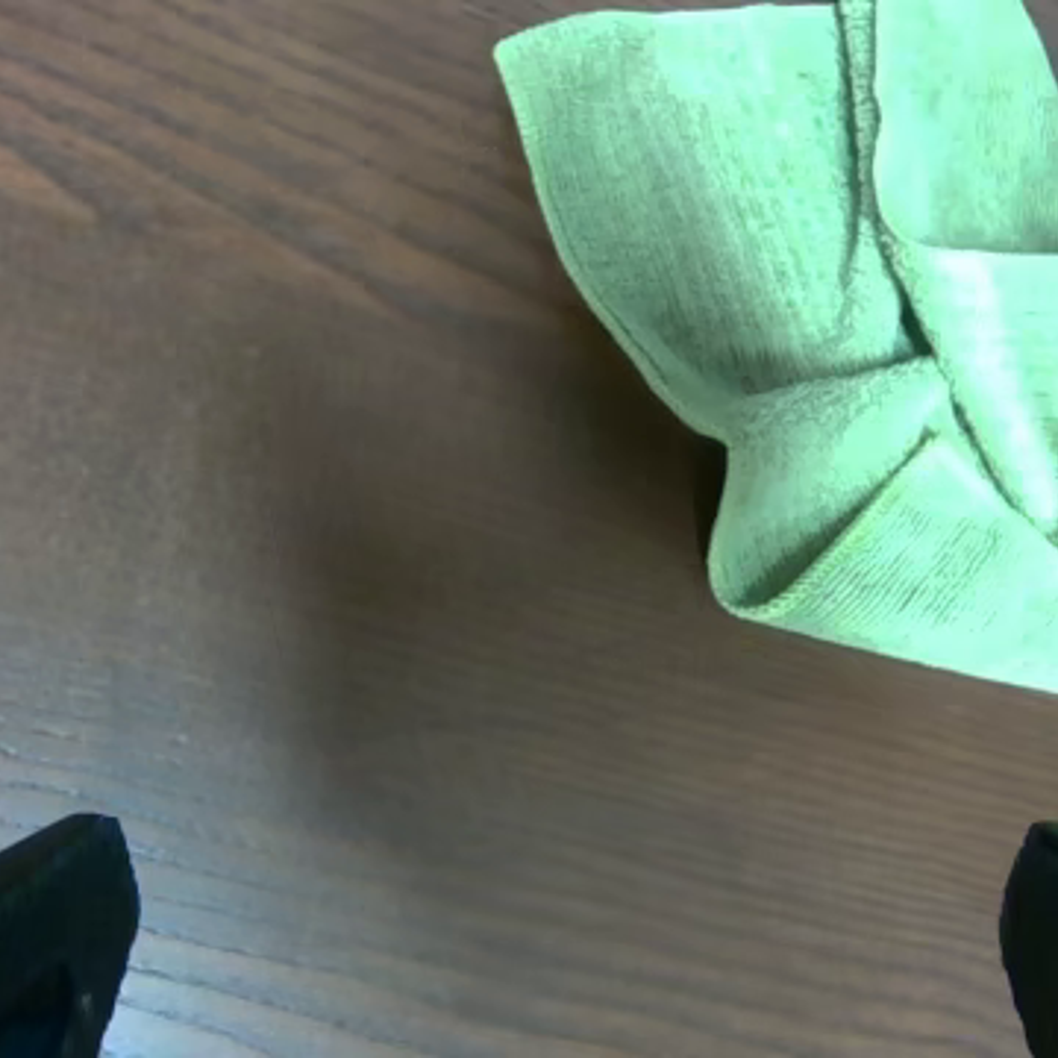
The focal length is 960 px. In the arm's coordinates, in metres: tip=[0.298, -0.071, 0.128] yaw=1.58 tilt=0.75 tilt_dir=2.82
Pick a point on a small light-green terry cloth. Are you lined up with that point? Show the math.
Small light-green terry cloth: at (841, 251)
Spot straight below the gripper: (380, 810)
Gap right in the picture: about 0.128 m
Gap up in the picture: about 0.163 m
Picture right, in the arm's axes = (cos(yaw), sin(yaw)) = (cos(1.58), sin(1.58)) = (-0.009, 1.000)
Picture up, in the arm's axes = (-sin(yaw), cos(yaw)) = (-1.000, -0.009)
Move = gap right * picture right + gap up * picture up = 0.128 * (-0.009, 1.000) + 0.163 * (-1.000, -0.009) = (-0.164, 0.127) m
New position = tip + move = (0.298, -0.071) + (-0.164, 0.127) = (0.134, 0.056) m
Length of the move = sqrt((-0.164)^2 + 0.127^2) = 0.207 m
Lined up (within 0.02 m)? 0.207 >= 0.02, so no
